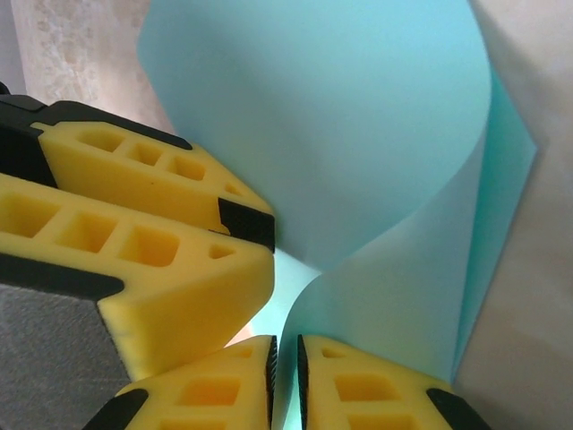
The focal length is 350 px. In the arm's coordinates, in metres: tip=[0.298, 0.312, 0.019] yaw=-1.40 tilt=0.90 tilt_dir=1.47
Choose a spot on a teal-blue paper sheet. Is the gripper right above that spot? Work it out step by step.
Teal-blue paper sheet: pixel (364, 114)
Going straight down, the gripper lands at: (293, 349)
Error right in the picture ≈ 0.015 m
Error up in the picture ≈ 0.060 m
Picture right, in the arm's axes = (cos(yaw), sin(yaw)) = (cos(-1.40), sin(-1.40)) = (0.170, -0.985)
Picture up, in the arm's axes = (-sin(yaw), cos(yaw)) = (0.985, 0.170)
Move = error right × picture right + error up × picture up = 0.015 × (0.170, -0.985) + 0.060 × (0.985, 0.170) = (0.062, -0.005) m
Target = tip + move = (0.298, 0.312) + (0.062, -0.005) = (0.360, 0.307) m
Length of the move = √(0.062² + (-0.005)²) = 0.062 m
Lined up (within 0.02 m)? 0.062 ≥ 0.02, so no
